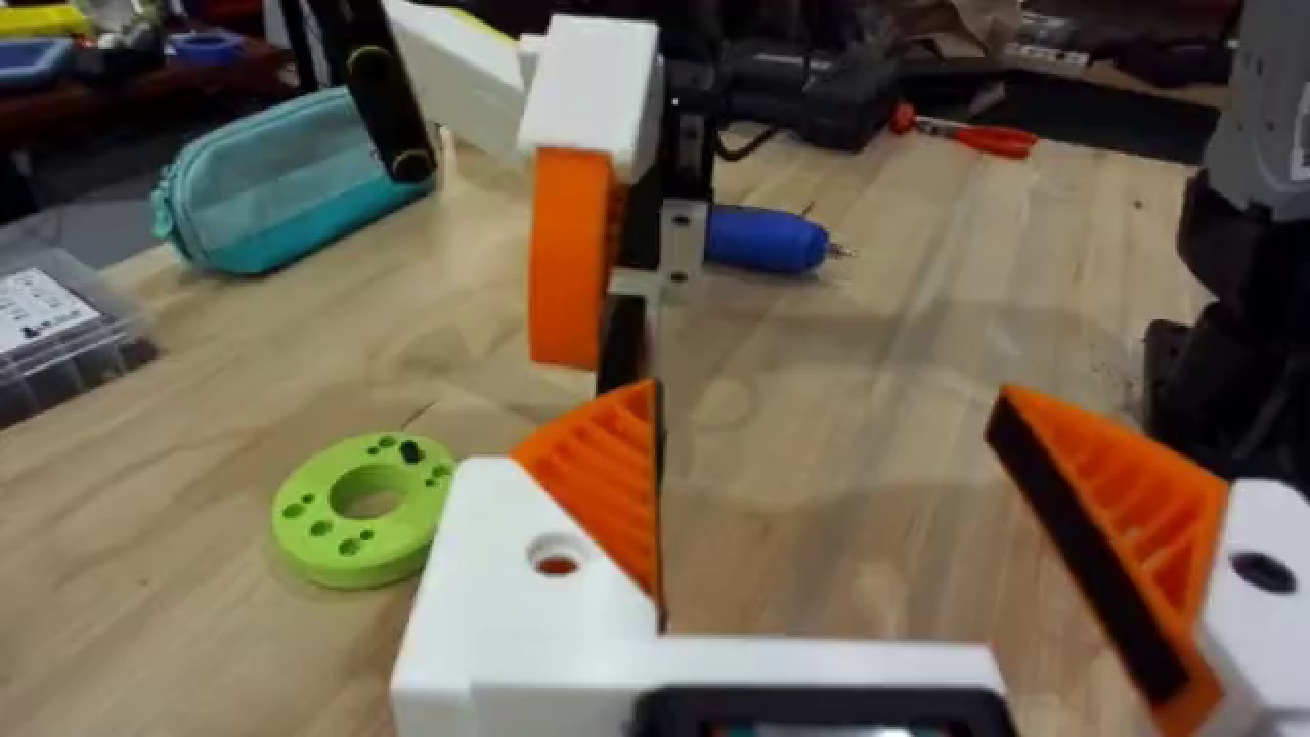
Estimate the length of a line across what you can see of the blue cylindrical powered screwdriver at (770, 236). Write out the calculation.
Physical size ≈ 4.5 cm
Edge pixels: (765, 270), (774, 211)
Size in the image = √((774 - 765)² + (270 - 211)²) = 60 px
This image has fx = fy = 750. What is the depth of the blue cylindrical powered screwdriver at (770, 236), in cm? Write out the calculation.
Distance = focal length × physical size / size in the image = 750 × 4.5 / 60 = 56.2 cm
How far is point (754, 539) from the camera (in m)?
0.369
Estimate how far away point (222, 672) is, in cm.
30.5
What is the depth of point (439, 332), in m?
0.506
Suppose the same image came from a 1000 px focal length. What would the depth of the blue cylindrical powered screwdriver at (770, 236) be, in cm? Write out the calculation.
Distance = focal length × physical size / size in the image = 1000 × 4.5 / 60 = 75.0 cm
